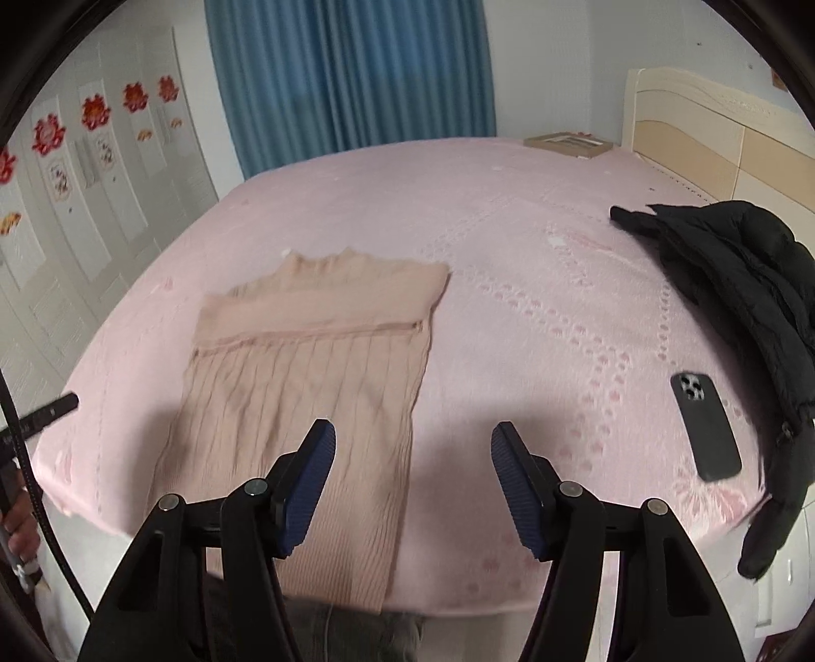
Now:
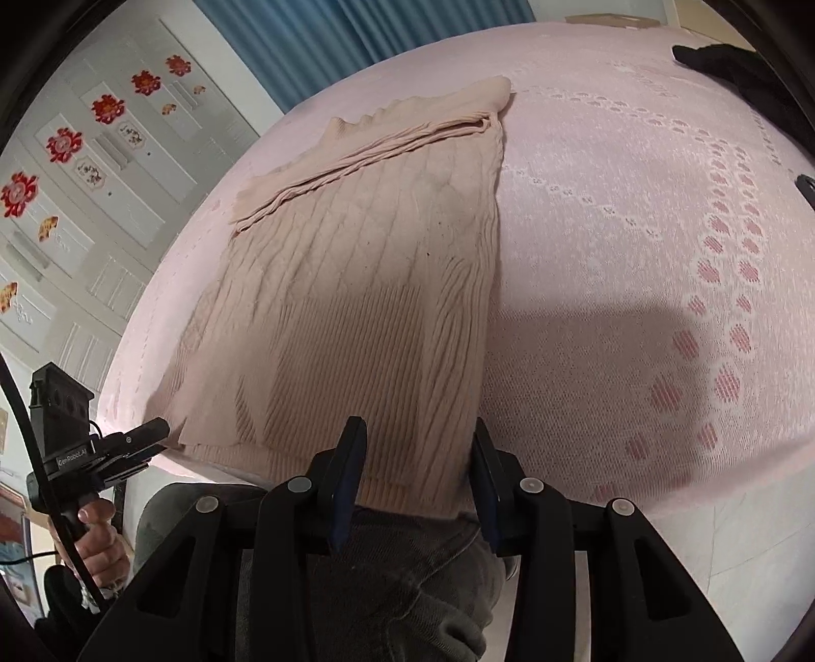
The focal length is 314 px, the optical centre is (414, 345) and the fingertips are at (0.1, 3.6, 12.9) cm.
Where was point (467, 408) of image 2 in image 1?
[386, 558]
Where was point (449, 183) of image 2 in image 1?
[381, 403]
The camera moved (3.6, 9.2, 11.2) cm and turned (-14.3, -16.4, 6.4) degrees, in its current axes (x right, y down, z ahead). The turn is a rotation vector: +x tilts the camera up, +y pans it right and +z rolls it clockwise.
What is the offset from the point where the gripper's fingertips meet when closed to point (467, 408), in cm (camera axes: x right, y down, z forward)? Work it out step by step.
In image 1: (386, 558)
Lens distortion: too large to triangulate
Depth by eye ≈ 12.0 cm
Right of the camera = (x − centre x) × depth ÷ focal length = (467 − 414) × 12.0 ÷ 314 = 2.0 cm
Down from the camera = (y − centre y) × depth ÷ focal length = (408 − 345) × 12.0 ÷ 314 = 2.4 cm
From the fingertips = (right, down, depth) − fingertips = (2.0, 2.4, 12.0) − (0.1, 3.6, 12.9) = (1.9, -1.2, -0.9) cm
Between the fingers? maybe
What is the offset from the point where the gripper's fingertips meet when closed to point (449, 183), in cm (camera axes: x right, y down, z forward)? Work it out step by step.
In image 1: (381, 403)
Lens distortion: too large to triangulate
Depth by eye ≈ 21.5 cm
Right of the camera ≈ 2.7 cm
Down from the camera ≈ -12.3 cm
From the fingertips = (right, down, depth) − fingertips = (2.7, -12.3, 21.5) − (0.1, 3.6, 12.9) = (2.6, -15.9, 8.6) cm
Between the fingers? no
